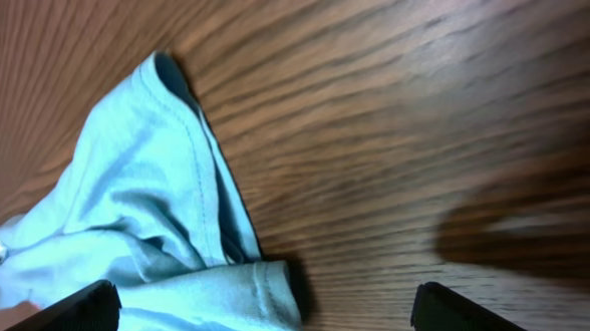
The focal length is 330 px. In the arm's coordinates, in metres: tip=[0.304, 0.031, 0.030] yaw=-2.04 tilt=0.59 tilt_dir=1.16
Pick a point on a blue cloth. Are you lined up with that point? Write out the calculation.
Blue cloth: pixel (138, 224)
Going straight down, the gripper lands at: (326, 229)
Error right in the picture ≈ -0.108 m
Error up in the picture ≈ -0.031 m
Picture right, in the arm's axes = (cos(yaw), sin(yaw)) = (cos(-2.04), sin(-2.04)) = (-0.452, -0.892)
Picture up, in the arm's axes = (-sin(yaw), cos(yaw)) = (0.892, -0.452)
Move = error right · picture right + error up · picture up = -0.108 · (-0.452, -0.892) + (-0.031) · (0.892, -0.452) = (0.021, 0.110) m
Goal = tip + move = (0.304, 0.031) + (0.021, 0.110) = (0.325, 0.141) m
Distance to move = √(0.021² + 0.110²) = 0.112 m
Lined up (within 0.02 m)? 0.112 ≥ 0.02, so no
